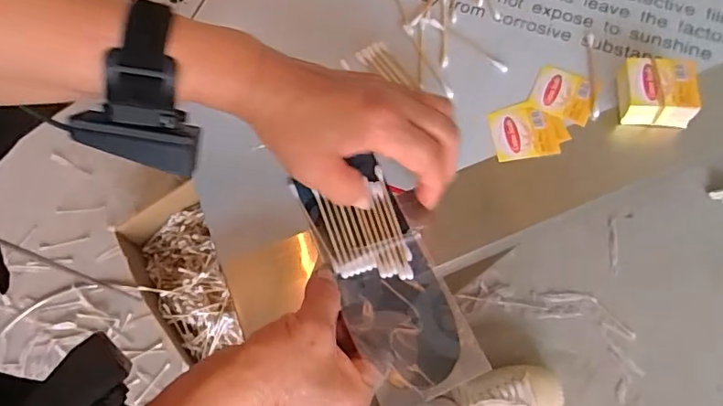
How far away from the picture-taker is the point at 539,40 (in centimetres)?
39.4

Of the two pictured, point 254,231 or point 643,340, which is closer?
point 254,231

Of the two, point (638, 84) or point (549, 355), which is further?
point (549, 355)

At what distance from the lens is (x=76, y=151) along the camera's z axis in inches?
34.87

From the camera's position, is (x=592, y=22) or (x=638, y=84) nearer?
(x=638, y=84)

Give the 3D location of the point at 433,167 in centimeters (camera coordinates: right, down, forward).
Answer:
(4.2, -2.1, 30.3)

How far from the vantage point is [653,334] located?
75.3cm

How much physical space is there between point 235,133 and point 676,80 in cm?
29.8

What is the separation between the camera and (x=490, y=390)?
2.154ft

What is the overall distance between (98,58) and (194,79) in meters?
0.046

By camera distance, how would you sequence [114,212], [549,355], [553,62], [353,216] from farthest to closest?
[114,212] > [549,355] > [553,62] > [353,216]

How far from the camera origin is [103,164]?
0.874m

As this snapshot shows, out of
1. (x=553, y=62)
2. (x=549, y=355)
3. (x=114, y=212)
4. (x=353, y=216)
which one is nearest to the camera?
(x=353, y=216)

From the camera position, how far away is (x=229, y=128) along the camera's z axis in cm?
34.2

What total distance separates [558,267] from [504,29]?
0.495 meters

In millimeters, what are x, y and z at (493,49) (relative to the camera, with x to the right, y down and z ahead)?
(101, -117, 392)

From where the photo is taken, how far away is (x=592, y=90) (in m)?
0.373

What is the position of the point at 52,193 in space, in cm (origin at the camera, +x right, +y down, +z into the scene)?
(-51.7, -1.6, 85.9)

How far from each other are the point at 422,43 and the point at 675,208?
64.0 cm

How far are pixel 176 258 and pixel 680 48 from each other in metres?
0.693

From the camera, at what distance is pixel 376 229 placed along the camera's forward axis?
338mm

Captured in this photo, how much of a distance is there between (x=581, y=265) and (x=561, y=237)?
52 millimetres

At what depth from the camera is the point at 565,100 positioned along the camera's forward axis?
372 millimetres
